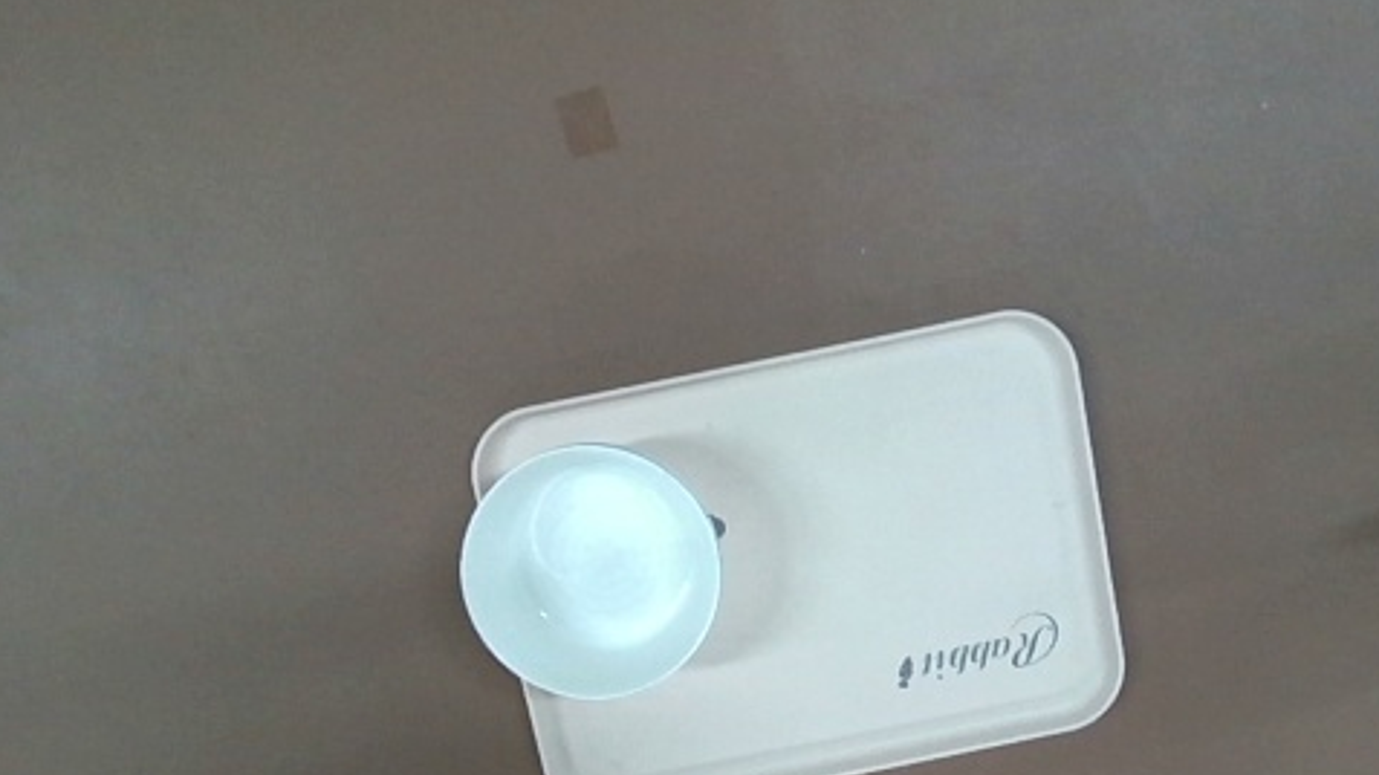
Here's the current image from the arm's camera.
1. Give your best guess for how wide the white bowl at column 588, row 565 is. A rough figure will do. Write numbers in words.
One hundred nineteen millimetres.
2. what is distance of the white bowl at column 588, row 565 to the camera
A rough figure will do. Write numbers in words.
Five hundred fifty-six millimetres.
